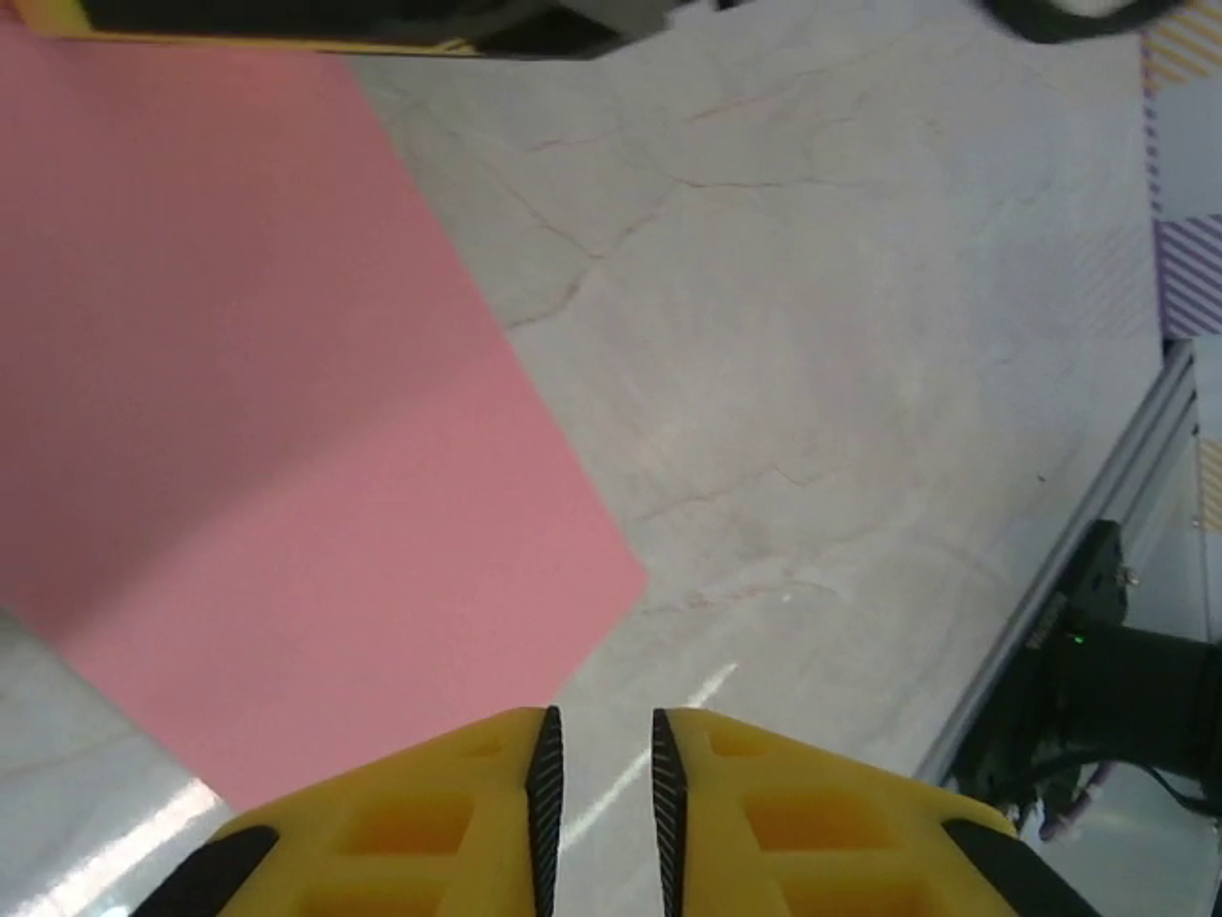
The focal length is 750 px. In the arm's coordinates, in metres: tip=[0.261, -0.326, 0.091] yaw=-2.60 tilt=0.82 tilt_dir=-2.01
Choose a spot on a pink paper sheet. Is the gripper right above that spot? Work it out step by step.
Pink paper sheet: pixel (302, 520)
Going straight down, the gripper lands at: (365, 636)
Gap right in the picture ≈ -0.012 m
Gap up in the picture ≈ 0.023 m
Picture right, in the arm's axes = (cos(yaw), sin(yaw)) = (cos(-2.60), sin(-2.60)) = (-0.857, -0.516)
Picture up, in the arm's axes = (-sin(yaw), cos(yaw)) = (0.516, -0.857)
Move = gap right * picture right + gap up * picture up = -0.012 * (-0.857, -0.516) + 0.023 * (0.516, -0.857) = (0.022, -0.014) m
Goal = tip + move = (0.261, -0.326) + (0.022, -0.014) = (0.283, -0.340) m
Length of the move = sqrt(0.022^2 + (-0.014)^2) = 0.026 m
Lined up (within 0.02 m)? 0.026 >= 0.02, so no
